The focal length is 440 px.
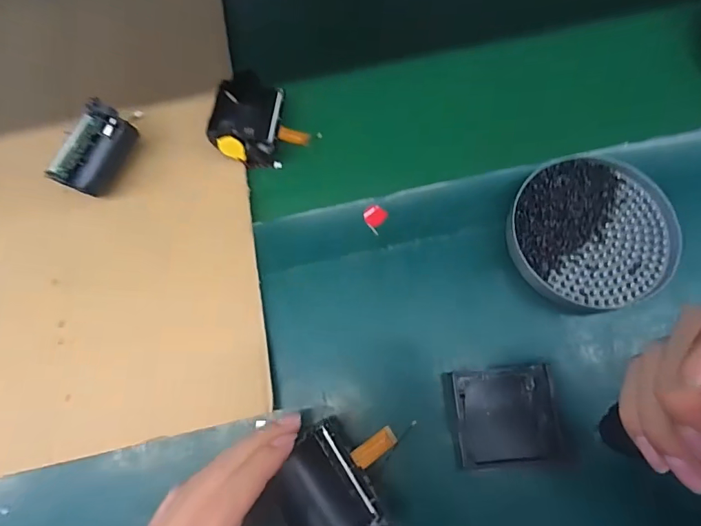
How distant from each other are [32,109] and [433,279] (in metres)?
0.403

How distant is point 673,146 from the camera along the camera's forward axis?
0.343m

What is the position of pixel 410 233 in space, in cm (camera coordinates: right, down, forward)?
(4.6, -2.4, 33.9)

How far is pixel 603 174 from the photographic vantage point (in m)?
0.324

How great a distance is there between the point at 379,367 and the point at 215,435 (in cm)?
12.0

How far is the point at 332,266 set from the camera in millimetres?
336

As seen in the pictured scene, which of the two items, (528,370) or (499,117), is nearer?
(528,370)

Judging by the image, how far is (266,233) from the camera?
34.3 centimetres

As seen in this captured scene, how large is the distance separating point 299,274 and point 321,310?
0.031 metres

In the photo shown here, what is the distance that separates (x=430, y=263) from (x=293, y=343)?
11.8 cm

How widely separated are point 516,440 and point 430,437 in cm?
5.6

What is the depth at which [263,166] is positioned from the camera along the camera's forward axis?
1.210 ft

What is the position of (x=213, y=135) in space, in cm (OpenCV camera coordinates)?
(-10.7, -10.0, 34.3)

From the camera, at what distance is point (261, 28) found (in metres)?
0.503

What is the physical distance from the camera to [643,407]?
0.600ft

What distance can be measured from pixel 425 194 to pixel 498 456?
0.191m

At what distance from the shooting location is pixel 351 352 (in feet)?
1.066

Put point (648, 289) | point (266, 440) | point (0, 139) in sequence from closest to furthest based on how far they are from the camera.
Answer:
point (266, 440), point (648, 289), point (0, 139)

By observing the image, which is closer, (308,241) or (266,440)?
(266,440)

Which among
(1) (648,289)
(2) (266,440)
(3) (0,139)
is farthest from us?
(3) (0,139)

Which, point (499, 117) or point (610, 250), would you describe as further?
point (499, 117)

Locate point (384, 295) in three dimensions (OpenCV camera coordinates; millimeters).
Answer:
(26, 24, 334)

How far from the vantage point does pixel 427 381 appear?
12.35 inches
